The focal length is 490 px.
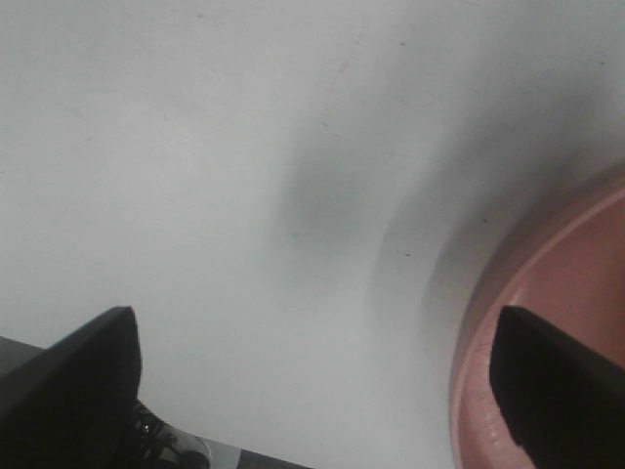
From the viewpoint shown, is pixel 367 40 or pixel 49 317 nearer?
pixel 367 40

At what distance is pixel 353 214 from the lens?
0.210 metres

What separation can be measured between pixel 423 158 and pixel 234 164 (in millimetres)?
79

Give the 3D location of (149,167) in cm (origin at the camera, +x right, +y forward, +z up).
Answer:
(-6.9, 20.9, 2.0)

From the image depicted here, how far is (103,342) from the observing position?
0.099 meters

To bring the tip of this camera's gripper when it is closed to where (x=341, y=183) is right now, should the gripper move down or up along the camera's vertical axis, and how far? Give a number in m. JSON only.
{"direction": "up", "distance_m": 0.045}

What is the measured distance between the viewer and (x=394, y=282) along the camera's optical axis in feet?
0.714

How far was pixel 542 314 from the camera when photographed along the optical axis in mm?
216

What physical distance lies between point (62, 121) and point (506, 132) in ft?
0.598

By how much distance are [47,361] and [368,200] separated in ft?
0.471

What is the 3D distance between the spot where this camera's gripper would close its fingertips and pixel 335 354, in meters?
0.114

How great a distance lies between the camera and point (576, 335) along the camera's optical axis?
0.218 meters

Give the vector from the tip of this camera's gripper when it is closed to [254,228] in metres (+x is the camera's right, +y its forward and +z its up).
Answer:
(-0.026, 0.093, 0.026)

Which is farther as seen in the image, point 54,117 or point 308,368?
point 308,368

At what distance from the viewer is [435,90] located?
19.5 cm

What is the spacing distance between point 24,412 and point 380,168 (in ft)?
0.514

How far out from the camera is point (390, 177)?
0.673 feet

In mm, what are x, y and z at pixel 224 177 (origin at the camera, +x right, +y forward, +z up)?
(-38, 208, 16)

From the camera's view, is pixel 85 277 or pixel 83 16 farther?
pixel 85 277

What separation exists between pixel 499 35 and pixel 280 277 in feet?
0.437

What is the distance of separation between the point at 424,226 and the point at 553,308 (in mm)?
67

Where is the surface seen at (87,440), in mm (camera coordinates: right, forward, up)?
(-43, 95, -43)

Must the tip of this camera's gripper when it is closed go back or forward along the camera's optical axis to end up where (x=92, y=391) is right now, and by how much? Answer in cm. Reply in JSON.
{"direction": "back", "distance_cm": 2.4}

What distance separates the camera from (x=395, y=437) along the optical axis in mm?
239

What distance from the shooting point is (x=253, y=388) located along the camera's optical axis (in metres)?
0.236
